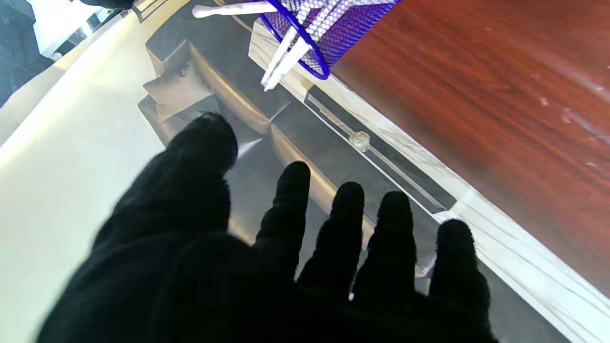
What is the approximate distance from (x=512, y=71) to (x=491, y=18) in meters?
0.044

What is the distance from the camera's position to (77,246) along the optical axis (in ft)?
1.937

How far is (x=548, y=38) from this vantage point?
149 mm

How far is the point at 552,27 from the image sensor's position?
0.143m

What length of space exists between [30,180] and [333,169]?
2.602 ft

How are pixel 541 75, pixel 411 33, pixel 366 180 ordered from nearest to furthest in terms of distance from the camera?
1. pixel 541 75
2. pixel 411 33
3. pixel 366 180

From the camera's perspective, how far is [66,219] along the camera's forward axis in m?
0.618

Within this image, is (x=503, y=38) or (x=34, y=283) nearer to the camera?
(x=503, y=38)

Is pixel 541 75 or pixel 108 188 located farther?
pixel 108 188

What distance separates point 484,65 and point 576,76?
6.3cm

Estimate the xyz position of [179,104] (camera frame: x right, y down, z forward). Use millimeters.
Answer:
(-332, -175, 684)

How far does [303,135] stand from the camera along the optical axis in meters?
0.595

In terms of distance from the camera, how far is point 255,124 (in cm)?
62.7

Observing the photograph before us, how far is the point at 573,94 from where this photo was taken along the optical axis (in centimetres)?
16.3

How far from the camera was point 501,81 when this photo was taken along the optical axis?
0.672ft

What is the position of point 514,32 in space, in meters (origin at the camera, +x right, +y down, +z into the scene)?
(0.134, -0.088, 0.164)

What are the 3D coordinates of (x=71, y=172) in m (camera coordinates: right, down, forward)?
(-0.602, 0.005, 0.663)

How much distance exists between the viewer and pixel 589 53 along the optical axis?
0.137m

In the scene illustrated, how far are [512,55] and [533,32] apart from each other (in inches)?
1.03

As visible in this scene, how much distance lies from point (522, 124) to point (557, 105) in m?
0.045

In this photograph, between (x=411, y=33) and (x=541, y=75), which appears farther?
(x=411, y=33)

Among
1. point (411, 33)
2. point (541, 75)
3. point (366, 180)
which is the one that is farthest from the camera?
point (366, 180)

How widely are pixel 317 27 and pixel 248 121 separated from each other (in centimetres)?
46.5
